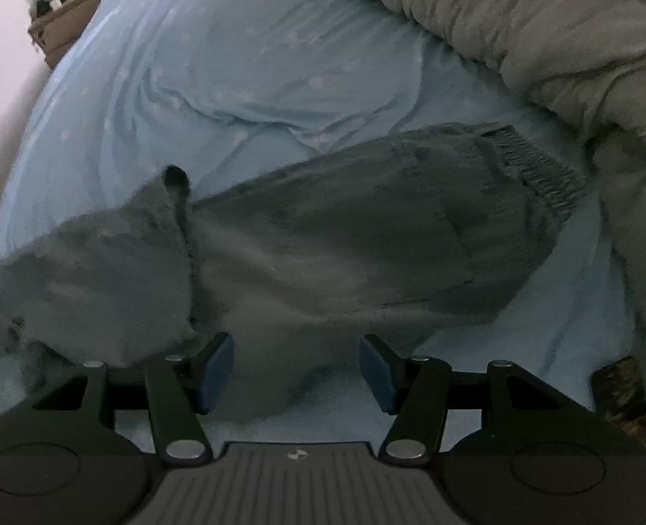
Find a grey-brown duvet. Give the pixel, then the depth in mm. (527, 7), 323 millimeters
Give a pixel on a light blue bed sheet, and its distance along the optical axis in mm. (251, 47), 583 millimeters
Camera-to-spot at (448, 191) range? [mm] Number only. 320
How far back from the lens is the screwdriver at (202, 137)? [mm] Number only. No screwdriver in view.
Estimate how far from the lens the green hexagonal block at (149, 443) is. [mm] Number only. Not visible.
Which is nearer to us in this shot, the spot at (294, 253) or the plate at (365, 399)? Not in this picture.
